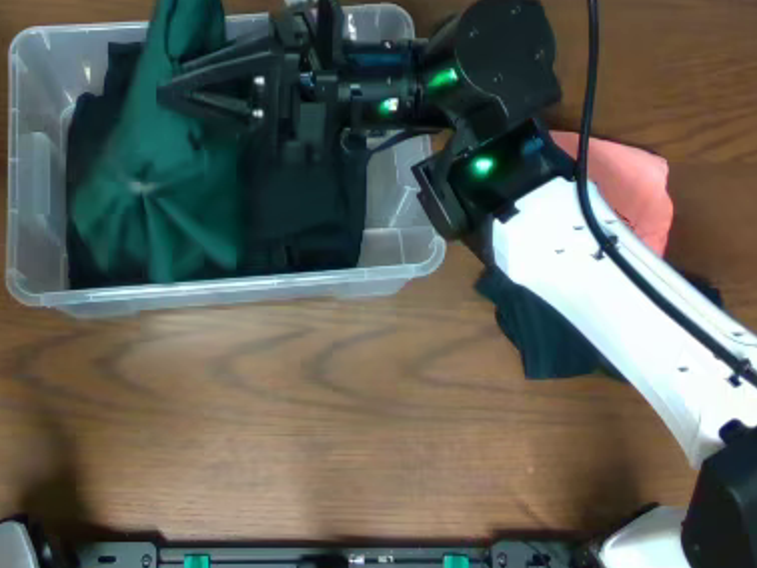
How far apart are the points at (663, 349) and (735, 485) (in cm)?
7.7
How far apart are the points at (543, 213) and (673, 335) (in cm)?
10.2
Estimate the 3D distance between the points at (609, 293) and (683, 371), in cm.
5.6
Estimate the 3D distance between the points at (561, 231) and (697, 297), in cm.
7.9
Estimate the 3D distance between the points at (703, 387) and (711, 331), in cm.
3.3
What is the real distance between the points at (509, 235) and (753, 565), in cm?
20.5
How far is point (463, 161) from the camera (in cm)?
56.9
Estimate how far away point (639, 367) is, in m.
0.48
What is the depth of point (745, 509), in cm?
40.4
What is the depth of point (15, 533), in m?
0.68
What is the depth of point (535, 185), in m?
0.54
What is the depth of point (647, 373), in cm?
47.5
